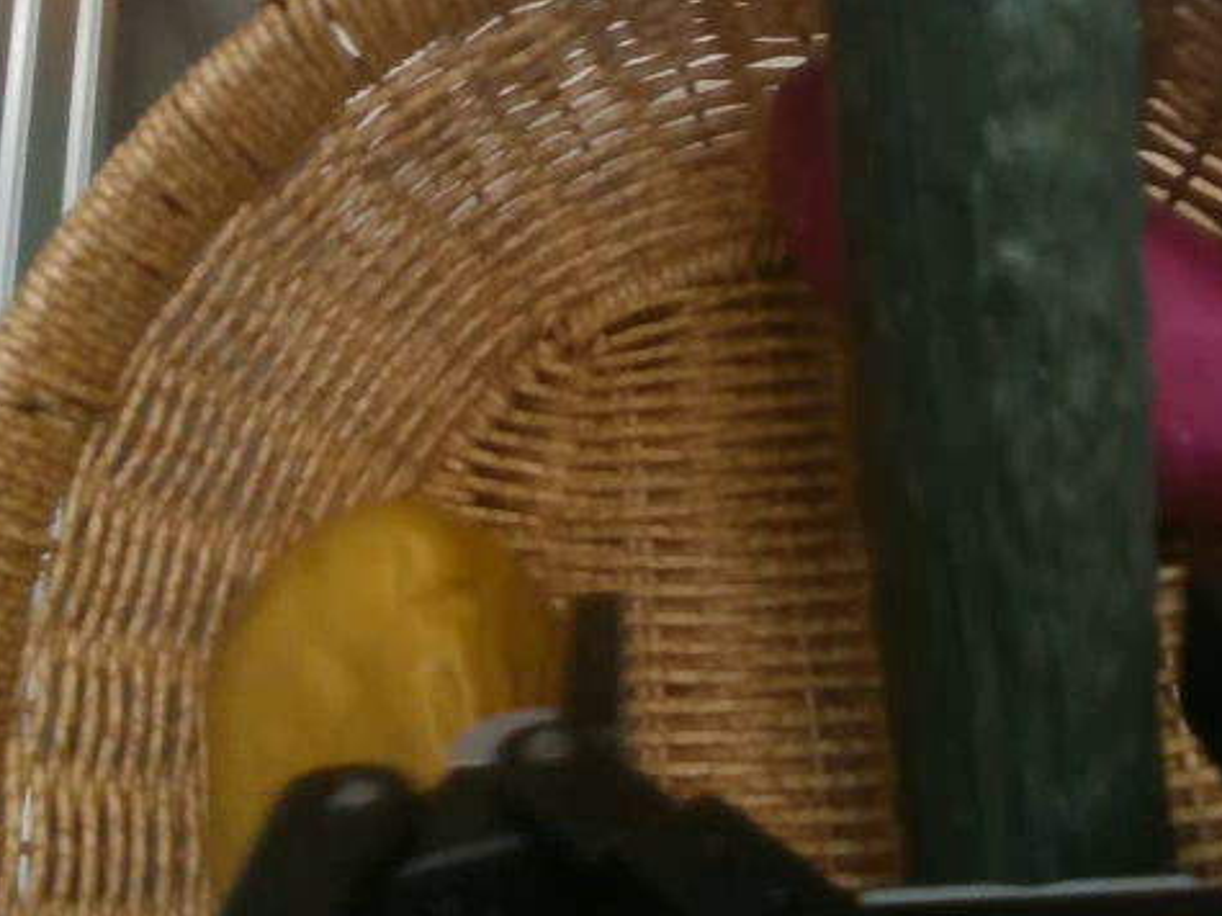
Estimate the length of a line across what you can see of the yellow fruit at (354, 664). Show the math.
Physical span ≈ 5.7 cm
Edge pixels: (205, 747), (525, 570)
Span in the image = sqrt((525 - 205)^2 + (747 - 570)^2) = 366 px
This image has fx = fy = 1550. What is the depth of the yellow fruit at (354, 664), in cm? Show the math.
Distance = focal length * physical span / span in the image = 1550 * 5.7 / 366 = 24.1 cm
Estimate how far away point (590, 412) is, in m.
0.283
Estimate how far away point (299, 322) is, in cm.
27.3
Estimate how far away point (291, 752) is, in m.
0.228
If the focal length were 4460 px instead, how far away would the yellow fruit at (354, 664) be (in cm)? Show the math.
Distance = focal length * physical span / span in the image = 4460 * 5.7 / 366 = 69.5 cm
